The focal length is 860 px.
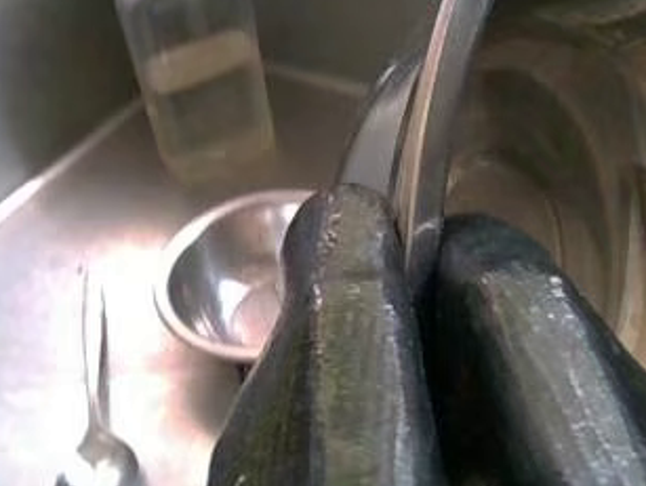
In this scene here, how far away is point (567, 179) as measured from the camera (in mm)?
172

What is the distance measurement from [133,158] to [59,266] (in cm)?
10.0

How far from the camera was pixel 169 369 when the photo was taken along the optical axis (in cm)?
44.8

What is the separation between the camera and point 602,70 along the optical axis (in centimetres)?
16.7

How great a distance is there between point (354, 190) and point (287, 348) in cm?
2.9

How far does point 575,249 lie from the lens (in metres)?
0.172

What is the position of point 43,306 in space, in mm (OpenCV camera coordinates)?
(-163, 37, 494)

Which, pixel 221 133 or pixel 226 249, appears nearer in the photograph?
pixel 226 249

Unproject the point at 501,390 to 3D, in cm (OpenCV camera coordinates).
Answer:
(1.4, 1.2, 6.6)

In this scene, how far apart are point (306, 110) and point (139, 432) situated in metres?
0.265

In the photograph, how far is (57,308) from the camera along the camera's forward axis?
19.36 inches

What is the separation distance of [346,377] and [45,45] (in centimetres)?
52.3

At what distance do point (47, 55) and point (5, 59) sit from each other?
0.030 meters

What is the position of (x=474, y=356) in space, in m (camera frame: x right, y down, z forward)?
(0.013, 0.010, 0.071)

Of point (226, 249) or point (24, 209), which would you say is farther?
point (24, 209)

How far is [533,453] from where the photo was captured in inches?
2.40

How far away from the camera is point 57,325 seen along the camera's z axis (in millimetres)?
482

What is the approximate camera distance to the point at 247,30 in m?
0.518

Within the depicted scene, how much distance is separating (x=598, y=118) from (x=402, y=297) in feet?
0.380

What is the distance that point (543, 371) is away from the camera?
0.064 metres
